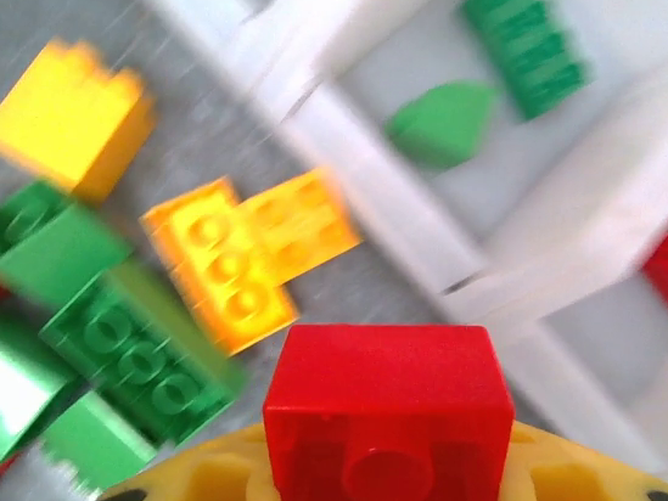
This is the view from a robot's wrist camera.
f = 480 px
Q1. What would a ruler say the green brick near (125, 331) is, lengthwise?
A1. 62 millimeters

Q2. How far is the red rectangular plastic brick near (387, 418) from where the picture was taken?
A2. 59 millimeters

